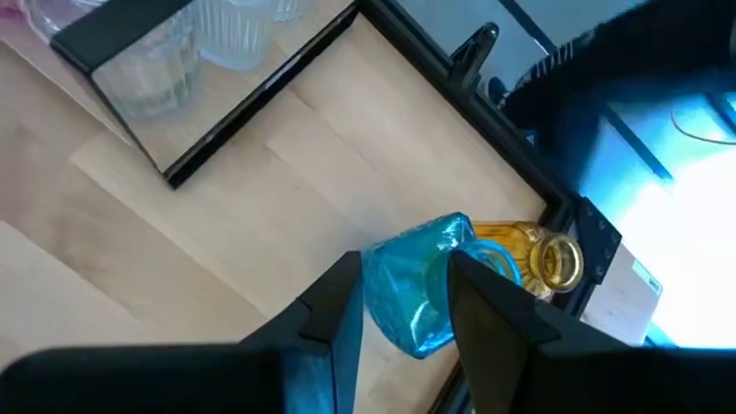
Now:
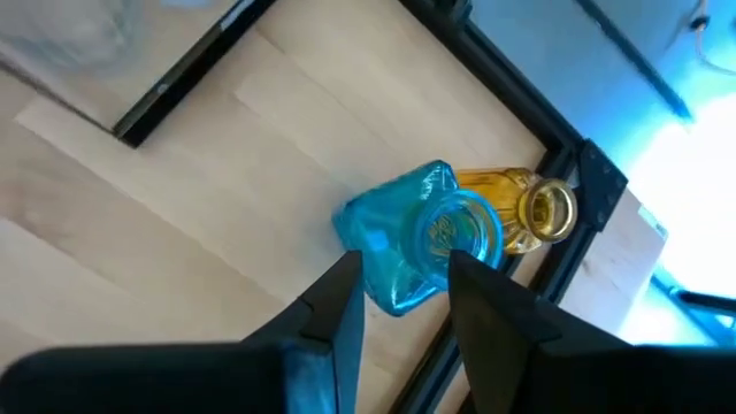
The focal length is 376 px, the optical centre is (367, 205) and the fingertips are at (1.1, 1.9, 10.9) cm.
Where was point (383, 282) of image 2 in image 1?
[406, 323]
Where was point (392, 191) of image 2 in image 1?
[416, 239]
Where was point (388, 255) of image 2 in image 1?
[416, 298]
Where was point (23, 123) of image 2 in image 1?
[76, 164]
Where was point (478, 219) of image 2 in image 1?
[499, 267]
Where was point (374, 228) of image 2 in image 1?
[399, 273]
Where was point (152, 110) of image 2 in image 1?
[196, 156]
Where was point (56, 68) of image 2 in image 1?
[126, 117]
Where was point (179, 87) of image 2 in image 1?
[221, 136]
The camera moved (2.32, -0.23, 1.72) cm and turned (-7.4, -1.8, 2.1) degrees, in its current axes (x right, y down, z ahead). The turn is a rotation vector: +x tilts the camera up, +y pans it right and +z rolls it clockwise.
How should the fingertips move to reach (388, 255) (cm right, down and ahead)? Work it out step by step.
Same point in image 1: (416, 298)
Lens distortion: small
Corrected for the turn = (416, 298) rotated by (7.4, 1.8, -2.1) degrees = (429, 246)
Shift in x = 429 − 388 = 41 px
Pixels from centre = 429 − 367 = 62 px
Depth = (focal length × move right − pixels from centre × move ahead) ÷ shift = (376 × 2.32 − 62 × 1.72) ÷ 41 = (872.32 − 106.64) ÷ 41 = 765.68 ÷ 41 = 18.7 cm
Right of the camera = (x − centre x) × depth ÷ focal length = (388 − 367) × 18.7 ÷ 376 = 1.0 cm
Down from the camera = (y − centre y) × depth ÷ focal length = (255 − 205) × 18.7 ÷ 376 = 2.5 cm
From the fingertips = (right, down, depth) − fingertips = (1.0, 2.5, 18.7) − (1.1, 1.9, 10.9) = (-0.1, 0.6, 7.8) cm
Between the fingers? no
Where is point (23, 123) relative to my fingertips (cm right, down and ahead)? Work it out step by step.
Same point in image 1: (76, 164)
Lens distortion: small
Corrected for the turn = (76, 164) rotated by (7.4, 1.8, -2.1) degrees = (87, 126)
Shift in x = 87 − 23 = 64 px
Pixels from centre = 87 − 367 = -280 px
Depth = (focal length × move right − pixels from centre × move ahead) ÷ shift = (376 × 2.32 − (-280) × 1.72) ÷ 64 = (872.32 − (-481.6)) ÷ 64 = 1353.92 ÷ 64 = 21.2 cm
Right of the camera ≈ -19.6 cm
Down from the camera ≈ -4.6 cm
From the fingertips = (right, down, depth) − fingertips = (-19.6, -4.6, 21.2) − (1.1, 1.9, 10.9) = (-20.7, -6.5, 10.3) cm
Between the fingers? no
